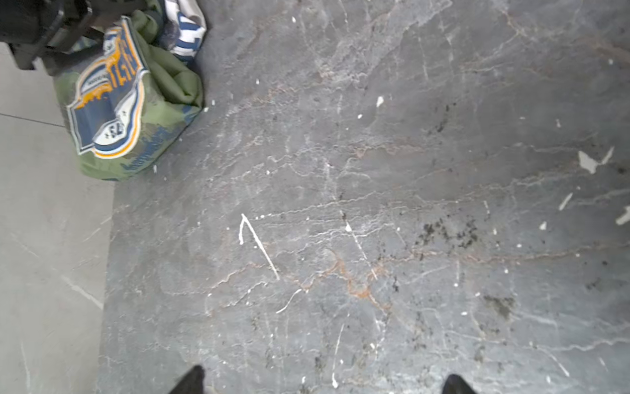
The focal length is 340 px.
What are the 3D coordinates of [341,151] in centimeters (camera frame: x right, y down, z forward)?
(1.8, -2.9, 23.0)

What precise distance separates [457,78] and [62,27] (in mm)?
338

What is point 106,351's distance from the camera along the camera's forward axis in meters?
0.51

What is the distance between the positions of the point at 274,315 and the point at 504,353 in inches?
6.40

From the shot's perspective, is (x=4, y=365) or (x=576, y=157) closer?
(x=576, y=157)

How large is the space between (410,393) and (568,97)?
158mm

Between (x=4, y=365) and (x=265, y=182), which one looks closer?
(x=265, y=182)

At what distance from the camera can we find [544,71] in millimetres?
151

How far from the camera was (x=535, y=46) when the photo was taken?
0.15 m

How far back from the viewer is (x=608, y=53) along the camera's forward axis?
0.447 ft

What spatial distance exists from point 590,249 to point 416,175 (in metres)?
0.09

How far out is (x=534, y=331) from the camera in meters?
0.15

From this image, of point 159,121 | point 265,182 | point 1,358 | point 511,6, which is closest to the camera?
point 511,6

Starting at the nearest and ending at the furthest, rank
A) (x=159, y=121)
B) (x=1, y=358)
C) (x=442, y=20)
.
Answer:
(x=442, y=20) → (x=159, y=121) → (x=1, y=358)

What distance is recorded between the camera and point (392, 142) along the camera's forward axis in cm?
20.3

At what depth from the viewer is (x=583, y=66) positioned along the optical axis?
0.14m

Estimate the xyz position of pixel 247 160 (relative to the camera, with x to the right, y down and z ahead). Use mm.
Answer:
(-60, -31, 303)

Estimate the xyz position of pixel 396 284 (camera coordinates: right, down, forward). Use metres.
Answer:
(0.047, 0.047, 0.194)

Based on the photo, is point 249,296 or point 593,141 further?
point 249,296

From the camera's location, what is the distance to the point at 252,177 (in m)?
0.29

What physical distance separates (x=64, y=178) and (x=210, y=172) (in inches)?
14.66

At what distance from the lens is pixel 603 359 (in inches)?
5.15

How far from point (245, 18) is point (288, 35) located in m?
0.07
